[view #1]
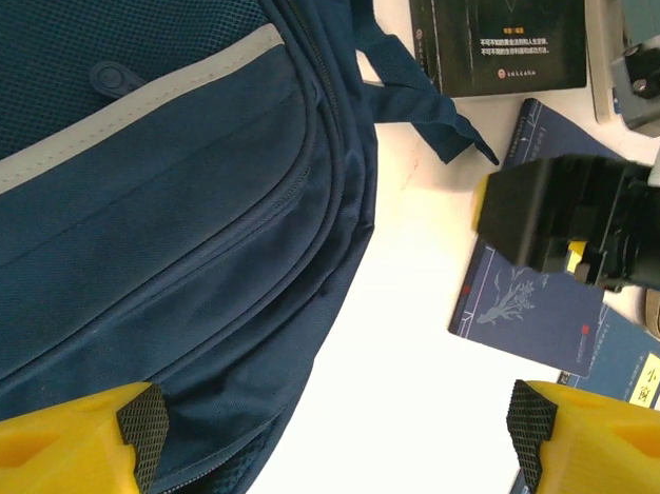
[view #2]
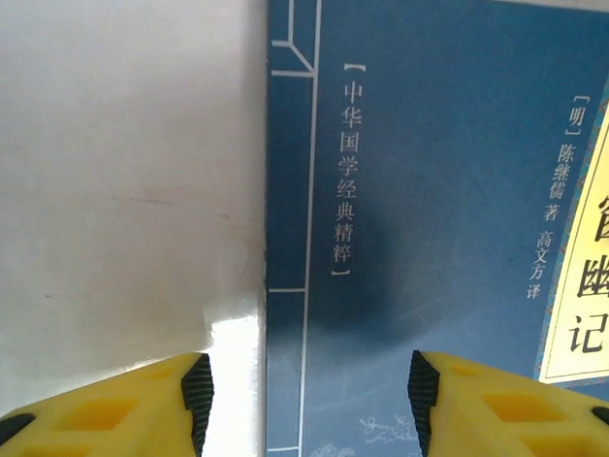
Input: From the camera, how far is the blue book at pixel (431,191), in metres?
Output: 0.097
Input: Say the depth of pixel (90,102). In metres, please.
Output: 0.080
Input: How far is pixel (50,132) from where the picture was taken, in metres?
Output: 0.080
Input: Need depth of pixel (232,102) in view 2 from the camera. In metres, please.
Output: 0.086
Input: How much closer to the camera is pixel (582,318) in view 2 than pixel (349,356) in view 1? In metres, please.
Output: 0.151
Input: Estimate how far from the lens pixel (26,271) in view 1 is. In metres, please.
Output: 0.152
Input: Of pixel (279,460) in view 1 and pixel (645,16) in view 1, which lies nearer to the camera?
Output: pixel (279,460) in view 1
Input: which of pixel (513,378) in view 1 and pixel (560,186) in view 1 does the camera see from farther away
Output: pixel (513,378) in view 1
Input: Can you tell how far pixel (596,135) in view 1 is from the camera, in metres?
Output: 0.347
